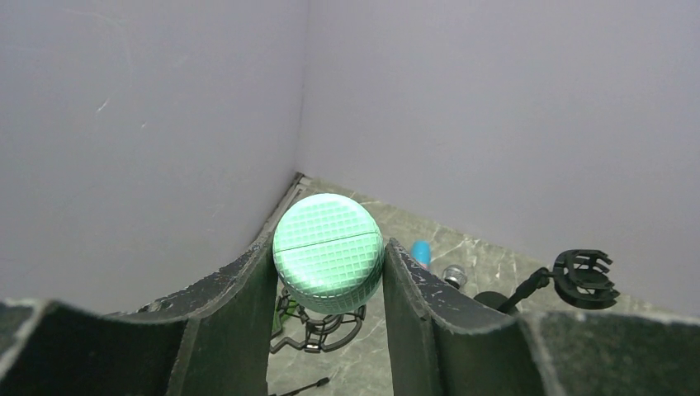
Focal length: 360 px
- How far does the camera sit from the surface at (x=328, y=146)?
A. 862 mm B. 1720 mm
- A.
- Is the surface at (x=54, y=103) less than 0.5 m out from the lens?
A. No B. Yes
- B.
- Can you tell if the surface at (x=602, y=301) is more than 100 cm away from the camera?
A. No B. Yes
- A.
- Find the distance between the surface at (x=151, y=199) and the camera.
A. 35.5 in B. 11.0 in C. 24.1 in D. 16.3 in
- D.
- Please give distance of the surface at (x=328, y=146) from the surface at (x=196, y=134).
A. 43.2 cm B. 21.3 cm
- A.
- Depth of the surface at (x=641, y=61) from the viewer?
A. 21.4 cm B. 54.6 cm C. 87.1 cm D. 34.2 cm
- B.
